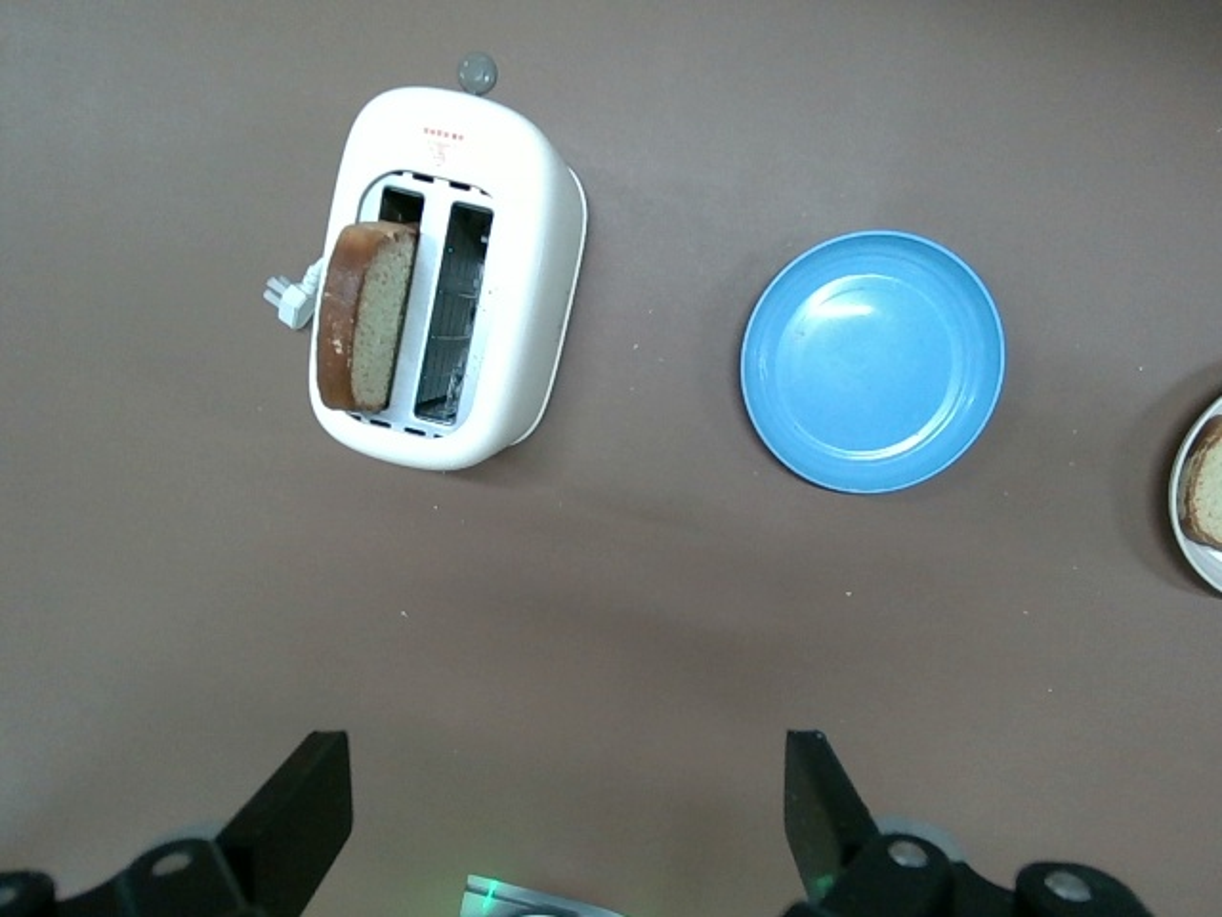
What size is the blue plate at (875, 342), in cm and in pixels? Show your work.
True span ≈ 19.7 cm
Edge pixels: (741, 362), (1003, 362)
Span in pixels = 1003 - 741 = 262 px
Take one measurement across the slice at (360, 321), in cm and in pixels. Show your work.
True span ≈ 10.1 cm
Edge pixels: (346, 410), (376, 222)
Span in pixels = √((376 - 346)² + (410 - 222)²) = 190 px
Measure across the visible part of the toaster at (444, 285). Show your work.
True span ≈ 21.6 cm
Edge pixels: (407, 464), (484, 97)
Span in pixels = √((484 - 407)² + (464 - 97)²) = 375 px
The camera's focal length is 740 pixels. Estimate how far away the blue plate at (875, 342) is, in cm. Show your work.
Depth = focal length × true span / span in pixels = 740 × 19.7 / 262 = 55.6 cm
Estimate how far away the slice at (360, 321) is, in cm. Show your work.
Depth = focal length × true span / span in pixels = 740 × 10.1 / 190 = 39.3 cm
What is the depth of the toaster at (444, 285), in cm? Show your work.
Depth = focal length × true span / span in pixels = 740 × 21.6 / 375 = 42.6 cm
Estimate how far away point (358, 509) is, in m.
0.630
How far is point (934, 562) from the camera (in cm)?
60.7
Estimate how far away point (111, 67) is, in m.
0.577
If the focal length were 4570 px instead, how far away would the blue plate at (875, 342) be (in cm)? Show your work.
Depth = focal length × true span / span in pixels = 4570 × 19.7 / 262 = 343.6 cm
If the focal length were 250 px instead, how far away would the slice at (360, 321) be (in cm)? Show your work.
Depth = focal length × true span / span in pixels = 250 × 10.1 / 190 = 13.3 cm
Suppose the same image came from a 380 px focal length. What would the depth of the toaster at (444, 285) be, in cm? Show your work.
Depth = focal length × true span / span in pixels = 380 × 21.6 / 375 = 21.9 cm
